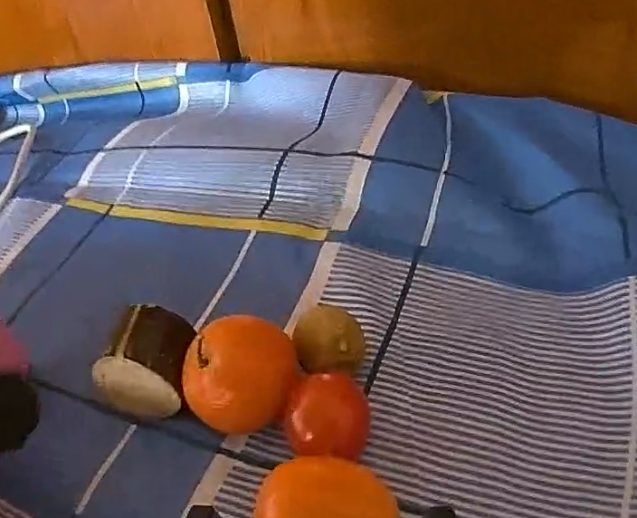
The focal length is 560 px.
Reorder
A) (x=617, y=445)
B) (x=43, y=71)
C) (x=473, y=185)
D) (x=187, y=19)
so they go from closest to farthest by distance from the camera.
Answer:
(x=617, y=445)
(x=473, y=185)
(x=187, y=19)
(x=43, y=71)

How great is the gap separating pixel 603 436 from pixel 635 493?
2.3 cm

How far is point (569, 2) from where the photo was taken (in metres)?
0.278

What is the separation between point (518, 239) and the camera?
0.759 feet

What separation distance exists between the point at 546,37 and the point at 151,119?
257mm

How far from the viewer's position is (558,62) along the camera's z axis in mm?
304

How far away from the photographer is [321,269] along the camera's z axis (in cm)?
23.4

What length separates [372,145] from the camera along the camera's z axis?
269 millimetres

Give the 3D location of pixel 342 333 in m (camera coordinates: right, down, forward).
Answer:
(0.008, 0.025, 0.184)

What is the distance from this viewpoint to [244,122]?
0.325m

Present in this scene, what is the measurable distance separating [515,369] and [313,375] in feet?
0.244

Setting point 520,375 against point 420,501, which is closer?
point 420,501

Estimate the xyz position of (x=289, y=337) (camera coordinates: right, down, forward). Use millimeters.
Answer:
(-10, 27, 192)

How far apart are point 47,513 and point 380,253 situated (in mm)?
167

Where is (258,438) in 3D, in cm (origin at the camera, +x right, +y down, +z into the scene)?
(-2.0, 6.0, 18.0)

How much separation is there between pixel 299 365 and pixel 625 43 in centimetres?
27.0

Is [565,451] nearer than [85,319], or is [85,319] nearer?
[565,451]

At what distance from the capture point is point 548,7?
0.285m

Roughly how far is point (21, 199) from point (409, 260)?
242mm

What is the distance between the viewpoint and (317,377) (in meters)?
0.167

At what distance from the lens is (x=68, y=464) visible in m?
0.178

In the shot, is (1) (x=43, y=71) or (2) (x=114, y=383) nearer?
(2) (x=114, y=383)

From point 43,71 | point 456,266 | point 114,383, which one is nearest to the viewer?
point 114,383
